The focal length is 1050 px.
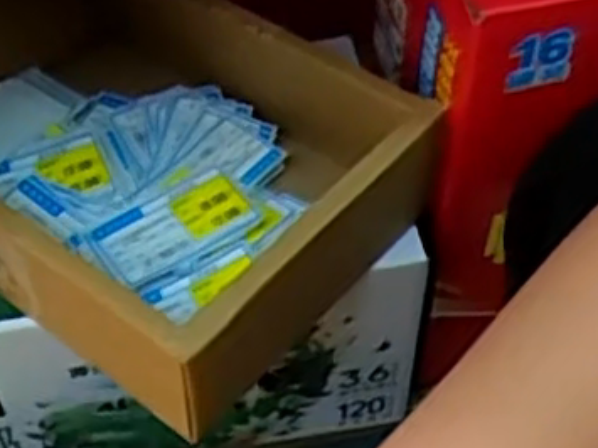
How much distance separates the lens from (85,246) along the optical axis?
1.554ft

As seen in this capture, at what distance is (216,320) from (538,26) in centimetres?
16.6

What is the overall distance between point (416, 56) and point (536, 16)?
75mm

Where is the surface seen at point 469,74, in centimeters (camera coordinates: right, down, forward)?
(6.7, -5.9, 42.9)

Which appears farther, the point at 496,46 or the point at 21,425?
the point at 21,425

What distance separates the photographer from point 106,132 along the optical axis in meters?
0.52

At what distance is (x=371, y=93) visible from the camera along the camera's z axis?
0.46m

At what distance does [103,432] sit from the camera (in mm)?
543

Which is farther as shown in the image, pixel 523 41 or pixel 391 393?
pixel 391 393

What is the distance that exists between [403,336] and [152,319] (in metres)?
0.19

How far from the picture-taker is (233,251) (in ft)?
1.57

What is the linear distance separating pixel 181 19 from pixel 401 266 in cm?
16.7

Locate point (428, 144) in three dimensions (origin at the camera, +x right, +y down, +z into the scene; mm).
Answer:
(56, -35, 468)

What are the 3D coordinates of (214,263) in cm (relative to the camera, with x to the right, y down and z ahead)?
(-3.8, 1.8, 47.4)

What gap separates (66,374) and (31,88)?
15.3 cm

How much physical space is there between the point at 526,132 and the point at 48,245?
8.24 inches

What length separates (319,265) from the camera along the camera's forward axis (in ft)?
1.42

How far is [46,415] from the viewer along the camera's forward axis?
0.52 metres

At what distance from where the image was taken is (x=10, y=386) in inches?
19.59

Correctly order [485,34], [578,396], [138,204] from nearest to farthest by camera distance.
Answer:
[578,396] < [485,34] < [138,204]

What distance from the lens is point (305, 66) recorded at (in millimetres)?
486

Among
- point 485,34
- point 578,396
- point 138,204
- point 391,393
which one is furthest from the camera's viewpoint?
point 391,393
